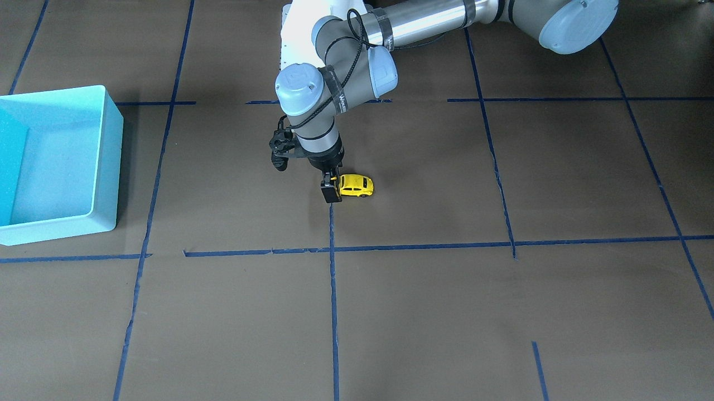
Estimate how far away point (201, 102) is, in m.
0.97
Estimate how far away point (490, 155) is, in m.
0.95
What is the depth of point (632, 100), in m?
1.04
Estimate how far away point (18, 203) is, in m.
0.84
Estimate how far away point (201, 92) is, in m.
0.99
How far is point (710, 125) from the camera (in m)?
1.02
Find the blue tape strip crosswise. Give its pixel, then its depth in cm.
(646, 241), 87.5 cm
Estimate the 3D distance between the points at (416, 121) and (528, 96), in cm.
31.8
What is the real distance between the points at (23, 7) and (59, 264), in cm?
79.0
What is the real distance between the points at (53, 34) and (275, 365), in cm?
106.4
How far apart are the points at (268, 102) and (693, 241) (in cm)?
105.7
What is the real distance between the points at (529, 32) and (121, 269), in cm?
93.7
